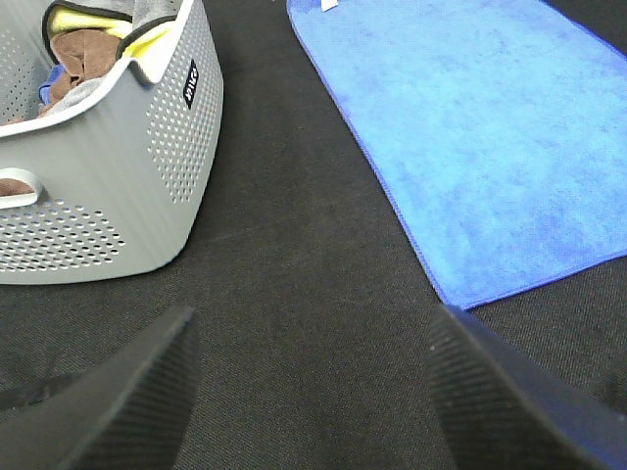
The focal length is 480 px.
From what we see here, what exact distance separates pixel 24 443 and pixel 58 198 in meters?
0.331

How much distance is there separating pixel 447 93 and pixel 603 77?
173mm

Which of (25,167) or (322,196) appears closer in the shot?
(25,167)

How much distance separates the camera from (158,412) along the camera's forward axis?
9.3 cm

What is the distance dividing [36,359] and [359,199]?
12.48 inches

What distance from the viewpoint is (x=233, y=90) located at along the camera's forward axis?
63.5cm

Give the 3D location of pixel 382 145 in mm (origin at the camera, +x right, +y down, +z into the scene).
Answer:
(78, -75, 529)

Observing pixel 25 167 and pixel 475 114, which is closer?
pixel 25 167

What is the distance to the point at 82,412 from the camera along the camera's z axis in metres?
0.073

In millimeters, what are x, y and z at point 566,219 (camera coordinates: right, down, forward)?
(226, 6, 433)

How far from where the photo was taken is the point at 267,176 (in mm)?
520

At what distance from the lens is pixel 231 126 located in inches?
22.99

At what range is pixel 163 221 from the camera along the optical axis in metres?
0.416

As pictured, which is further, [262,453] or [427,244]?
[427,244]

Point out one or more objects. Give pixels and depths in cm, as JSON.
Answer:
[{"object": "black tabletop", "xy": [295, 284], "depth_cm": 42.4}, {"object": "small dark label", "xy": [191, 82], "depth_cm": 47.6}, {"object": "grey perforated basket", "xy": [148, 176], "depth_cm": 38.5}, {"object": "blue towel", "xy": [490, 137], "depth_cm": 51.4}]

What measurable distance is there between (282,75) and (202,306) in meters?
0.350

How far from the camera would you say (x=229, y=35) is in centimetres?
73.0

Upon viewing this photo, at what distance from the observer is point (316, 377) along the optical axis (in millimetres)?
366
